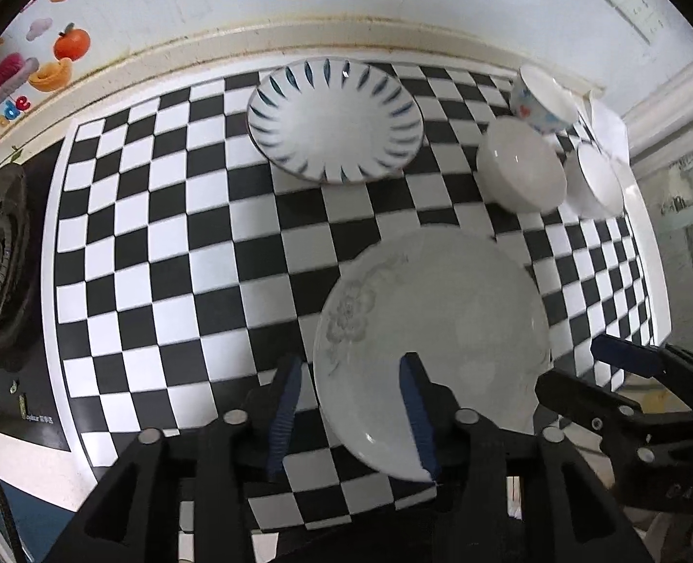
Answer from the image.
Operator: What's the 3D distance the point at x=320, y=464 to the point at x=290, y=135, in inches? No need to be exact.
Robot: 13 in.
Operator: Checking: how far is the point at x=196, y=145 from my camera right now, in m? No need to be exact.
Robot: 0.27 m.
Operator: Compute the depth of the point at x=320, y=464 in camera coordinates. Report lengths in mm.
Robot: 227 mm.
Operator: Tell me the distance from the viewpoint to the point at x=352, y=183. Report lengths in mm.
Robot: 279 mm.
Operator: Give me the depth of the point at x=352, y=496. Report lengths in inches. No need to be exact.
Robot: 9 in.
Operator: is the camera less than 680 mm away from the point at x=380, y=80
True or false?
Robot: True.
